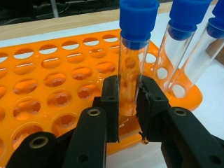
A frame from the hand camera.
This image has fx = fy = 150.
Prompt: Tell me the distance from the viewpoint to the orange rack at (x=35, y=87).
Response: In camera coordinates, the orange rack at (x=35, y=87) has a depth of 125 mm.

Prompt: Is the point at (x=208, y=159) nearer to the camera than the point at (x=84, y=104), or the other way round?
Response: Of the point at (x=84, y=104) and the point at (x=208, y=159), the shallower in depth is the point at (x=208, y=159).

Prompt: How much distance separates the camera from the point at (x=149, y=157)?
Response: The point at (x=149, y=157) appears at a camera distance of 134 mm.

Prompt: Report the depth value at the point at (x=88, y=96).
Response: The z-distance from the camera to the point at (x=88, y=96) is 124 mm.

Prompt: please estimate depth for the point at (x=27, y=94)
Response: The depth at the point at (x=27, y=94) is 117 mm.

